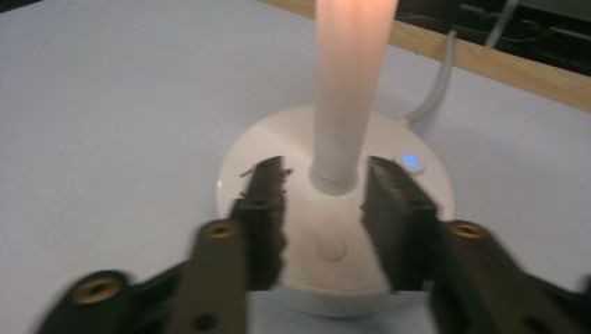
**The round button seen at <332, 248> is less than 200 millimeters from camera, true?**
yes

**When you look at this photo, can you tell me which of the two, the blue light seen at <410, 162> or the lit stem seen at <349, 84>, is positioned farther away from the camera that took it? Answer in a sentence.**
Checking the blue light seen at <410, 162> against the lit stem seen at <349, 84>, the farther from the camera turns out to be the blue light.

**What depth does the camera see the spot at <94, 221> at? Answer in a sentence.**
Seen from the camera, the spot at <94, 221> lies at a depth of 167 millimeters.

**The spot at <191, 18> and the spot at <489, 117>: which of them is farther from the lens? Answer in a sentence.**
Of the spot at <191, 18> and the spot at <489, 117>, the one sitting further away is the spot at <191, 18>.

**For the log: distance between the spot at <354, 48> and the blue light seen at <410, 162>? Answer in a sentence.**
The vector from the spot at <354, 48> to the blue light seen at <410, 162> has a length of 83 millimeters.

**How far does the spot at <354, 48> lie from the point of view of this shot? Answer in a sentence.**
From the viewpoint of this photo, the spot at <354, 48> is 89 millimeters away.

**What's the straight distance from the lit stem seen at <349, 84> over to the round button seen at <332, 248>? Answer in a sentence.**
The straight-line distance between the lit stem seen at <349, 84> and the round button seen at <332, 248> is 67 millimeters.

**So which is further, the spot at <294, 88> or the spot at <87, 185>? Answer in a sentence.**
Of the spot at <294, 88> and the spot at <87, 185>, the more remote from the camera is the spot at <294, 88>.

